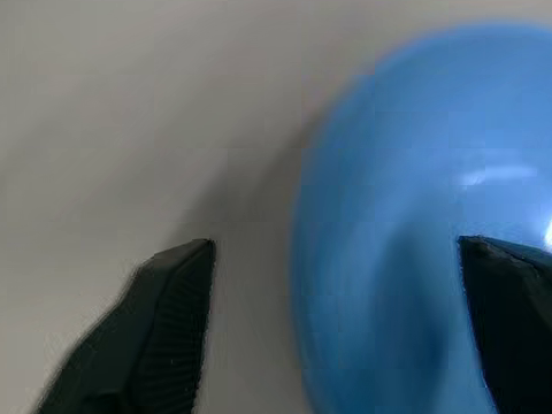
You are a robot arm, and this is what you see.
Input: distance from camera to the point at 496,306? Roughly is fine.
Output: about 83 millimetres
Input: Between the point at 498,375 and the point at 150,169, which is at greater depth?
Output: the point at 150,169
Input: Which one is more distant from the lens: the point at 500,392 or the point at 346,313?
Output: the point at 346,313
Input: What depth does the camera see the point at 399,275 at? Roughly is fine.
Output: about 121 millimetres
Input: Estimate depth: the point at 365,326. Roughly is fine.
Output: about 112 millimetres
Input: Please compute the straight-line distance between the point at 365,326 and the point at 346,313. Roughly is fine.
Output: about 6 millimetres
